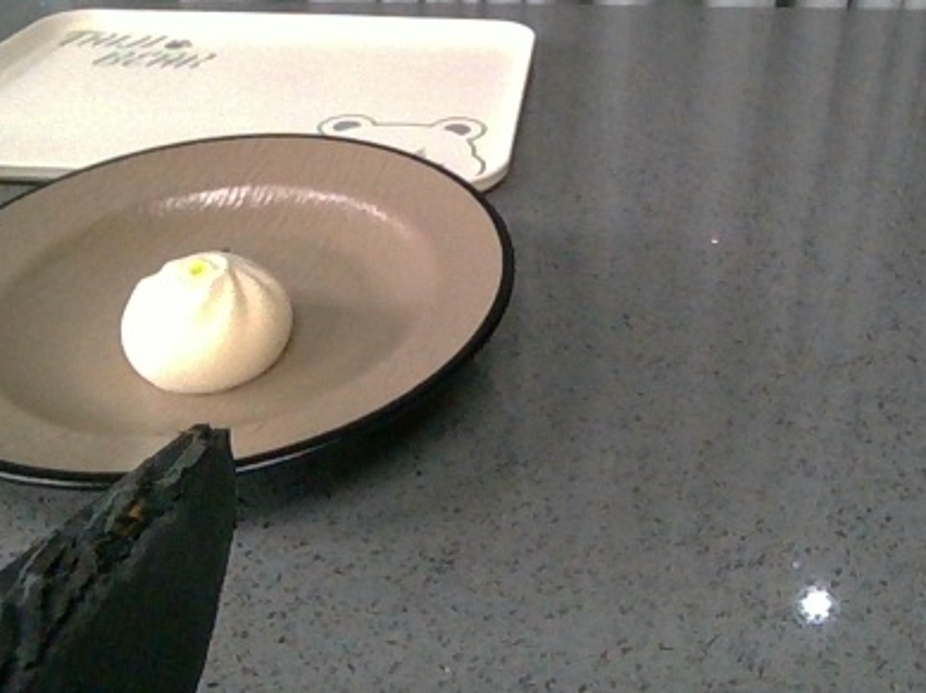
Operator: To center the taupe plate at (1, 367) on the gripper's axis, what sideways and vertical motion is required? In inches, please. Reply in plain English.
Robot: Aligning the claw with the taupe plate at (1, 367) in gripper coordinates takes 7.4 inches to the left and 5.1 inches down.
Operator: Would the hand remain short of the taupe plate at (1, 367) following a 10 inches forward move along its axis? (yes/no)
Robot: No
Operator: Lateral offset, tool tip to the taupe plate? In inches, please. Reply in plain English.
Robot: I need to move sideways to line up with the taupe plate, and the move is 7.4 inches to the left.
